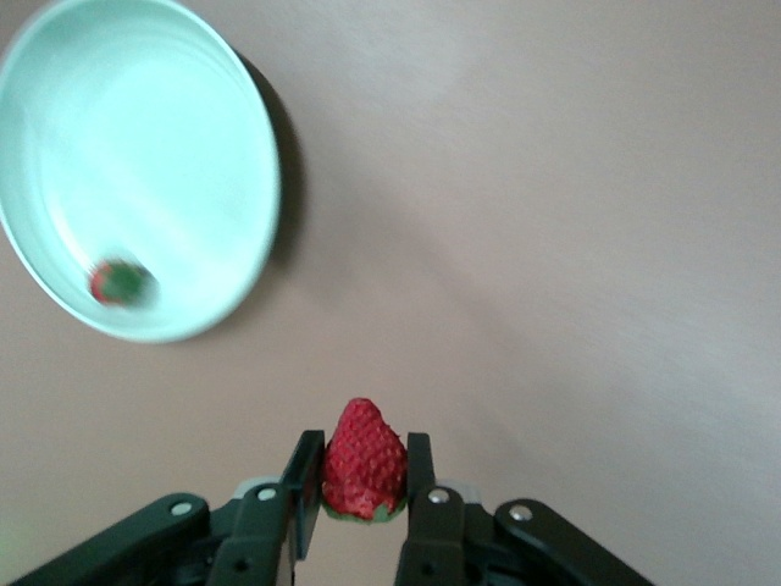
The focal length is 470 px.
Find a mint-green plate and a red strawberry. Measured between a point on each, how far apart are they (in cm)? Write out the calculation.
Mint-green plate: at (139, 158), depth: about 29.6 cm
Red strawberry: at (364, 466), depth: about 13.5 cm
Difference in the image plane: about 20.4 cm
Depth difference = 29.6 - 13.5 = 16.1 cm
Distance = sqrt(difference in the image plane^2 + depth difference^2) = sqrt(20.4^2 + 16.1^2) = 26.0 cm
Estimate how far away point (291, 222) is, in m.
0.284
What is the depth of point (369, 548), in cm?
31.1
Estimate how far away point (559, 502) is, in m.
0.276
